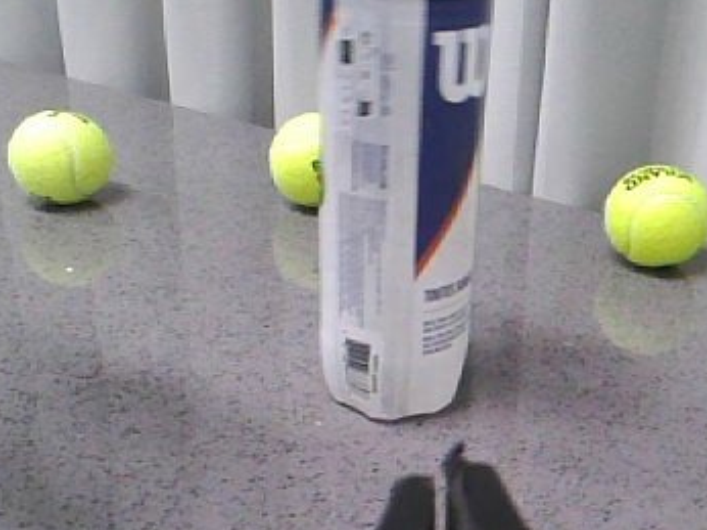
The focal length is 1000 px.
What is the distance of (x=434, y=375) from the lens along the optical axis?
47.6 cm

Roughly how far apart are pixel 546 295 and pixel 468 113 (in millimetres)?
215

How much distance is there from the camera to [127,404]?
1.655ft

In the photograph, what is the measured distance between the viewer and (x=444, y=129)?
1.384 ft

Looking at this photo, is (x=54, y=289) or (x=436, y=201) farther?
(x=54, y=289)

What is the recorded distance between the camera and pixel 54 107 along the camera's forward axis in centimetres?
96.5

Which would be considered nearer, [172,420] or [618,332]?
[172,420]

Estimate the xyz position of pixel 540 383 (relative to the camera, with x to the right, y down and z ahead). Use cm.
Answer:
(9.7, 6.2, 51.9)

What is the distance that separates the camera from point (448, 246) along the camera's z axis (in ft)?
1.475

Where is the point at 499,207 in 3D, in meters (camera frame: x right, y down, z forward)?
(0.110, -0.043, 0.752)

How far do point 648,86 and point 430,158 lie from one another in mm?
357

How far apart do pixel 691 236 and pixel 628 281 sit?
0.049 m

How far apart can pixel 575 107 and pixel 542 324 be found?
219 mm

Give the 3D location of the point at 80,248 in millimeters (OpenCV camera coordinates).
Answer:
(-177, -11, 674)

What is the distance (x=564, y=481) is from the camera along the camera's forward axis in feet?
1.457

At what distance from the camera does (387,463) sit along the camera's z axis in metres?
0.456

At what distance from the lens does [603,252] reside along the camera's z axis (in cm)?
67.7

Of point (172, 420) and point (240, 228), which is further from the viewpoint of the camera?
point (240, 228)

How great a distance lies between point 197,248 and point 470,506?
1.926 feet

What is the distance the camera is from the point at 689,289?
2.047 feet

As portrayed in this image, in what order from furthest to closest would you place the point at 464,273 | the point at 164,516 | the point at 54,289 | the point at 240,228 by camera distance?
1. the point at 240,228
2. the point at 54,289
3. the point at 464,273
4. the point at 164,516

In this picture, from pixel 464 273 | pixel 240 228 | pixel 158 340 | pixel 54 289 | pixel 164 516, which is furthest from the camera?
pixel 240 228

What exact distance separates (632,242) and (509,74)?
18.8 centimetres
